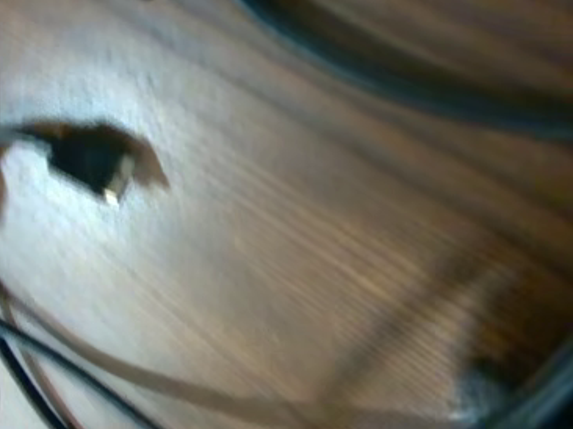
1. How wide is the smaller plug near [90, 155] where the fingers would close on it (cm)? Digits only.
1.8
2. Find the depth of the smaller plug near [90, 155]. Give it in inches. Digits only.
5.7
